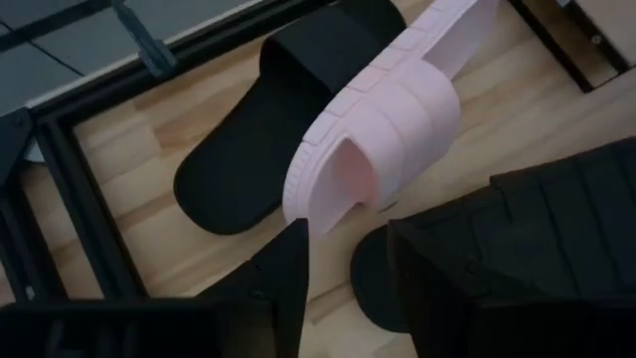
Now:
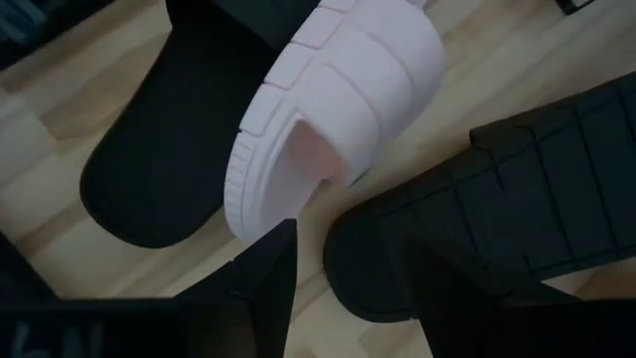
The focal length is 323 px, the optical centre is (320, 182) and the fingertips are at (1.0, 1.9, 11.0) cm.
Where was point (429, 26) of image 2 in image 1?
[449, 84]
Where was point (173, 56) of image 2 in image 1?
[257, 94]
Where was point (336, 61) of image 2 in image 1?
[377, 101]
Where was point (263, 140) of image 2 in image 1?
[318, 148]
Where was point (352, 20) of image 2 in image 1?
[392, 76]
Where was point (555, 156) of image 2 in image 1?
[558, 197]
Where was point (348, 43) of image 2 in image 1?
[387, 90]
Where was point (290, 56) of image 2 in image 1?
[344, 95]
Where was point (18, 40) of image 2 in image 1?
[155, 74]
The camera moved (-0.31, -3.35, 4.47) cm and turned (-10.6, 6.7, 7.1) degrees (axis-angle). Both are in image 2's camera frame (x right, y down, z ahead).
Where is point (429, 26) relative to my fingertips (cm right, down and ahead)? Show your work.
Same point in image 1: (449, 84)
Lens distortion: small
With the camera's turn undone = (449, 84) rotated by (10.6, -6.7, -7.1) degrees = (398, 5)
Shift in x = 398 - 429 = -31 px
Pixels from centre = 398 - 320 = 78 px
Depth = (focal length · move right - pixels from centre · move ahead) / shift = (323 · (-0.31) - 78 · 4.47) / (-31) = (-100.13 - 348.66) / (-31) = -448.79 / (-31) = 14.5 cm
Right of the camera = (x - centre x) · depth / focal length = (429 - 320) · 14.5 / 323 = 4.9 cm
Down from the camera = (y - centre y) · depth / focal length = (26 - 182) · 14.5 / 323 = -7.0 cm
Offset = (right, down, depth) - fingertips = (4.9, -7.0, 14.5) - (1.0, 1.9, 11.0) = (3.9, -8.9, 3.5) cm
Would the fingertips close on that exact spot? no
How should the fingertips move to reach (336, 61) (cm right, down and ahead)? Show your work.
Same point in image 1: (377, 101)
Lens distortion: small
With the camera's turn undone = (377, 101) rotated by (10.6, -6.7, -7.1) degrees = (326, 31)
Shift in y = 31 - 61 = -30 px
Pixels from centre = 31 - 182 = -151 px
Depth = (focal length · move down - pixels from centre · move ahead) / shift = (323 · (-3.35) - (-151) · 4.47) / (-30) = (-1082.05 - (-674.97)) / (-30) = -407.08 / (-30) = 13.6 cm
Right of the camera = (x - centre x) · depth / focal length = (336 - 320) · 13.6 / 323 = 0.7 cm
Down from the camera = (y - centre y) · depth / focal length = (61 - 182) · 13.6 / 323 = -5.1 cm
Offset = (right, down, depth) - fingertips = (0.7, -5.1, 13.6) - (1.0, 1.9, 11.0) = (-0.3, -7.0, 2.6) cm
Would the fingertips close on that exact spot? no
